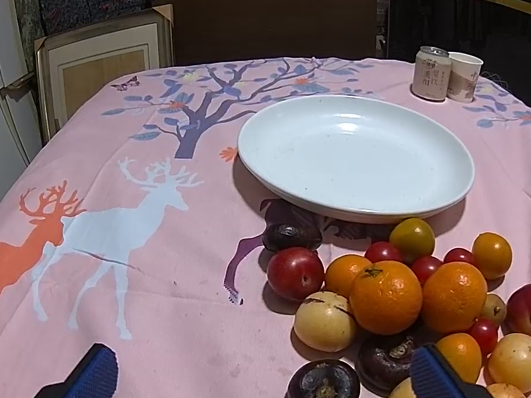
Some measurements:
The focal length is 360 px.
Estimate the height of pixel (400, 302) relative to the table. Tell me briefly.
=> Pixel (400, 302) is 0.045 meters above the table.
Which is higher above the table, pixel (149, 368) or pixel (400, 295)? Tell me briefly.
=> The one that's higher is pixel (400, 295).
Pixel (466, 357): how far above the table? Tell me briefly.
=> Pixel (466, 357) is 0.028 meters above the table.
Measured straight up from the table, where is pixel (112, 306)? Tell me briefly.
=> Relative to the table, the height of pixel (112, 306) is 0.000 meters.
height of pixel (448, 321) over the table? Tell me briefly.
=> Relative to the table, the height of pixel (448, 321) is 0.035 meters.
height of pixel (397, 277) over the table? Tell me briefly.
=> Measured up from the table, pixel (397, 277) is at 0.051 meters.
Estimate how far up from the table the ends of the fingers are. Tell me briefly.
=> To bring its tips level with the table, the hand must descend 0.089 meters.
